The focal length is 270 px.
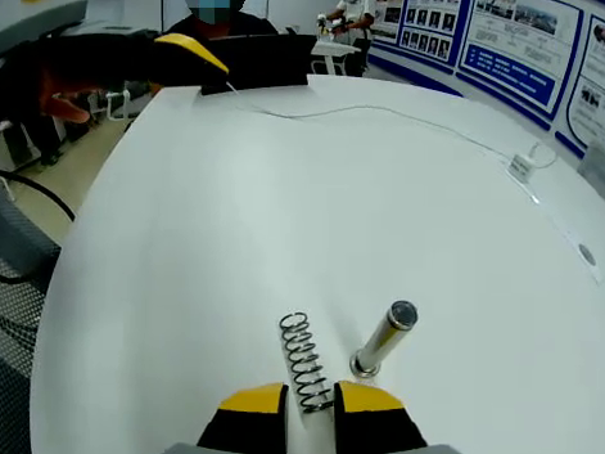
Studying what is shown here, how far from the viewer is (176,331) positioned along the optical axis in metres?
0.13

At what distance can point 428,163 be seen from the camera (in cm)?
30.5

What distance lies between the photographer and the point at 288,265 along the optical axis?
0.17 m

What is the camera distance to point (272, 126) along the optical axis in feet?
1.14

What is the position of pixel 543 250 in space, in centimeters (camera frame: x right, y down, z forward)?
(26.6, 1.6, 21.0)

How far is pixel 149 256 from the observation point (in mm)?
173

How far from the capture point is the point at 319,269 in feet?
0.57

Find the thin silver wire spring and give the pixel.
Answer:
(302, 360)

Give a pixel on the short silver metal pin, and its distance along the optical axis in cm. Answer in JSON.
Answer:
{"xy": [383, 340], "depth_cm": 9.6}

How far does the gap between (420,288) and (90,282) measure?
23.7cm

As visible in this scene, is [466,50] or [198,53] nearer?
[198,53]

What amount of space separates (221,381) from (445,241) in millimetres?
195

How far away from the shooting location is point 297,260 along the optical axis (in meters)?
0.18

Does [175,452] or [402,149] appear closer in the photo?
[175,452]

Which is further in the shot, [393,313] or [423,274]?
[423,274]

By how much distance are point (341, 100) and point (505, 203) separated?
1.091ft

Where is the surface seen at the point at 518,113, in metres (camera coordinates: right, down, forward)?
(1.754, -1.011, 1.570)

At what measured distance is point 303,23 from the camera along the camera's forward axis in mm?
3414

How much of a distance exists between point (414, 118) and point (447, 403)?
1.491ft
